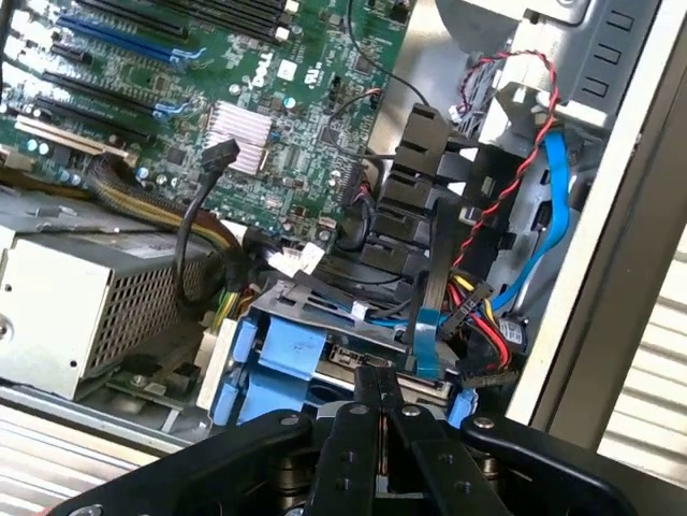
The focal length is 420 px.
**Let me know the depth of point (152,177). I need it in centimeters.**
It's roughly 32.6 cm from the lens.

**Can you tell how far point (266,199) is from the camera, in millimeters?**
328 mm from the camera.

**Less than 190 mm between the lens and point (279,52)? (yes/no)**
no

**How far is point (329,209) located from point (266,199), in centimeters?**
4.9 cm or so.

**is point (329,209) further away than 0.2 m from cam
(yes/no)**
yes

